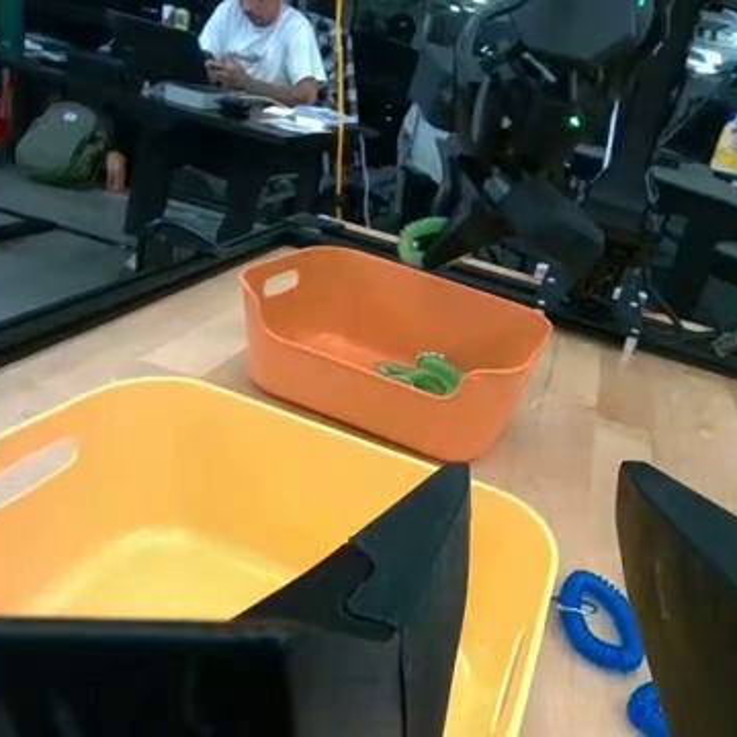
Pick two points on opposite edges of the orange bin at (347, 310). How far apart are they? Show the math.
True size: about 19.2 cm
Opposite edges: (245, 301), (520, 396)
Apparent size = sqrt((520 - 245)^2 + (396 - 301)^2) = 291 px
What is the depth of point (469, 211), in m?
0.438
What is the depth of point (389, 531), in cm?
7.7
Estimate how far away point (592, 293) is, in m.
0.748
